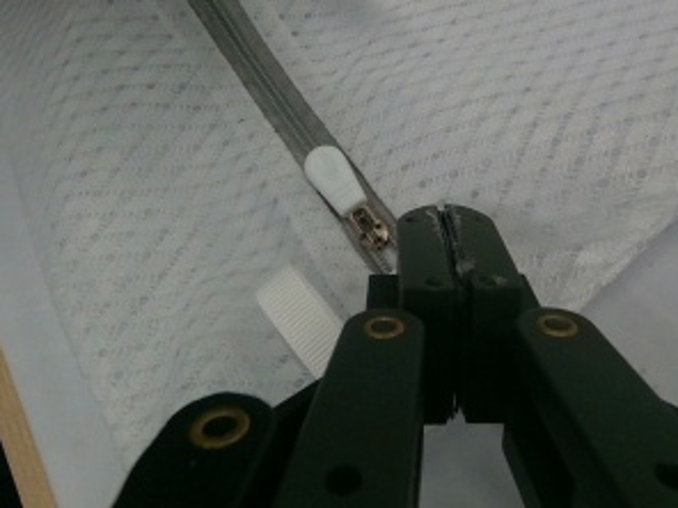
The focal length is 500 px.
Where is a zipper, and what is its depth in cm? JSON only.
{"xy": [367, 218], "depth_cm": 11.7}
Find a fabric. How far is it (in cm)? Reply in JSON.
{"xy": [546, 90], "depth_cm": 12.5}
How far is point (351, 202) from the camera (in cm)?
12.2
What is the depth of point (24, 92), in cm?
15.5
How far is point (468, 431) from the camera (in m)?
0.102
